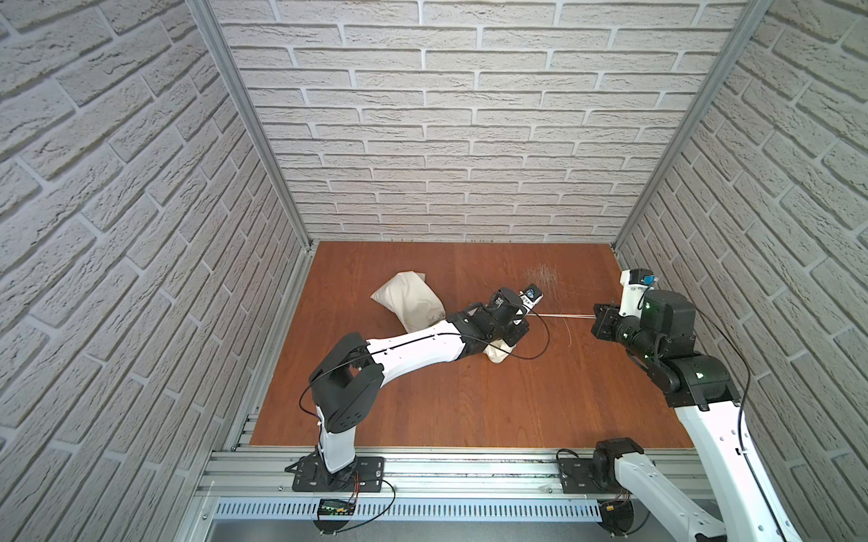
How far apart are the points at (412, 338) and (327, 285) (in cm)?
66.6
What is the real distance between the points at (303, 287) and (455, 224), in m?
0.572
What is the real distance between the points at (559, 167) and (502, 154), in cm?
19.0
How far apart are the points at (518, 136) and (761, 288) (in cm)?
67.8
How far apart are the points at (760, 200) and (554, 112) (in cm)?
51.0
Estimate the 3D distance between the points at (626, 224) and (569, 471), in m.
0.849
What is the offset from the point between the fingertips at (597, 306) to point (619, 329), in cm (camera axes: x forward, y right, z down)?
-11.7, -1.4, 3.2
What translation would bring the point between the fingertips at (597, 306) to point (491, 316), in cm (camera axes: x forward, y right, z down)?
-6.8, -24.0, 1.4
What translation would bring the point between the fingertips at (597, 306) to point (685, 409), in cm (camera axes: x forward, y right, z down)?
-26.1, 0.1, 11.7
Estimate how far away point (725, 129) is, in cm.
79.7
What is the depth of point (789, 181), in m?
0.639
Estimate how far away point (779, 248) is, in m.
0.657
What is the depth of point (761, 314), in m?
0.696
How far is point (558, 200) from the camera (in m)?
1.121
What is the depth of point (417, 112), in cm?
89.1
